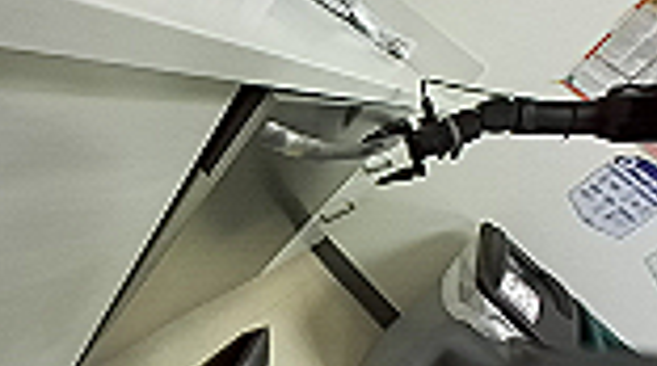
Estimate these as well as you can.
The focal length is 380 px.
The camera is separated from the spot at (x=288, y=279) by 1.5 m.
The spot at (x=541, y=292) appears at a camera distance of 1.1 m.
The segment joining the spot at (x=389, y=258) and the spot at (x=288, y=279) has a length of 0.4 m.
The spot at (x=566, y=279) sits 1.4 m from the camera.
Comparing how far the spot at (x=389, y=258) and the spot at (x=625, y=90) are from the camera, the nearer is the spot at (x=625, y=90).
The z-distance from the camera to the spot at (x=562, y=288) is 1.2 m.
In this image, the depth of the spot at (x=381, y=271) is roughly 1.7 m.
